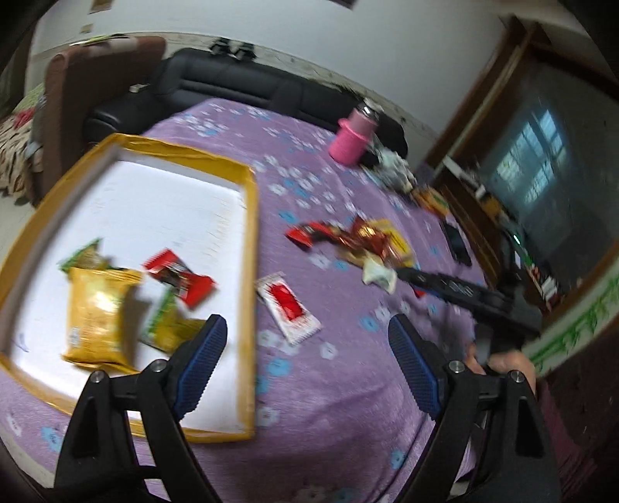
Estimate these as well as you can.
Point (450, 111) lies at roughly one hundred forty-six centimetres from the camera.
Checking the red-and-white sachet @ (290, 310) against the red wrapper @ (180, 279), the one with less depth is the red wrapper.
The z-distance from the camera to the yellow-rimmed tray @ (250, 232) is twenty-three centimetres.
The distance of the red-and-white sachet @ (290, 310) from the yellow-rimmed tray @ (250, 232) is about nine centimetres.
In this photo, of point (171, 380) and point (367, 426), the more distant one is point (367, 426).
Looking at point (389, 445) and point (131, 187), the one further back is point (131, 187).
